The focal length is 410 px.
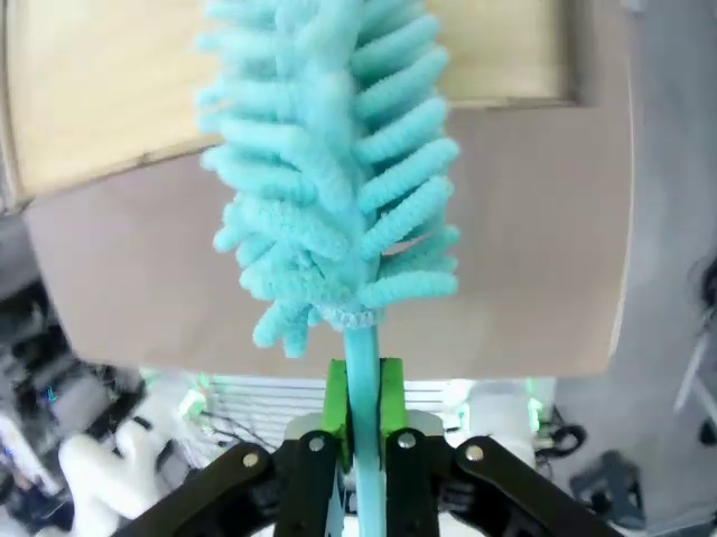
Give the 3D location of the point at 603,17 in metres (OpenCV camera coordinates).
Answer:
(0.318, -0.337, 0.381)

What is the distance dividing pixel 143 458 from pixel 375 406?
2.910 feet

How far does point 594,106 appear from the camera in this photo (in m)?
0.436

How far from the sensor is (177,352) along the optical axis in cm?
76.1

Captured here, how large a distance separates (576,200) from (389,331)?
0.344 metres

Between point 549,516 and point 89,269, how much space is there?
2.977 feet

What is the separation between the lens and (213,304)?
2.260 feet

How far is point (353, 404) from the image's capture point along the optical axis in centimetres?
12.0

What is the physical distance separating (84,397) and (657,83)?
10.570ft

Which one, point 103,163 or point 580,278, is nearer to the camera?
point 103,163

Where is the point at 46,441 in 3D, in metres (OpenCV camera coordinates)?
(-1.784, 0.946, 1.686)

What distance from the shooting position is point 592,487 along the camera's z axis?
5.411 ft

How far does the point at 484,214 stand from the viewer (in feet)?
1.737

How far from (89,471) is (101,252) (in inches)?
18.66

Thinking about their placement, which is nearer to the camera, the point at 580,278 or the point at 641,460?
the point at 580,278

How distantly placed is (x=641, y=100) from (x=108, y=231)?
160.0 centimetres

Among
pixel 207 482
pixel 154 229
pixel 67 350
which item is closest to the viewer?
pixel 207 482

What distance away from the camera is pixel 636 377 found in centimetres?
147.3

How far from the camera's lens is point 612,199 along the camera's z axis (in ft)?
1.569

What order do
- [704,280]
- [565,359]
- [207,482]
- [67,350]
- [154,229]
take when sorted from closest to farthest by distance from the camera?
1. [207,482]
2. [565,359]
3. [154,229]
4. [704,280]
5. [67,350]

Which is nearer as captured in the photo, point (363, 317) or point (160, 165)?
point (363, 317)

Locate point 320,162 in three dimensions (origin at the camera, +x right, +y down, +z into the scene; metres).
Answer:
(-0.009, -0.028, 0.099)

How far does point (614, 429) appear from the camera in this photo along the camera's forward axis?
1.598 meters
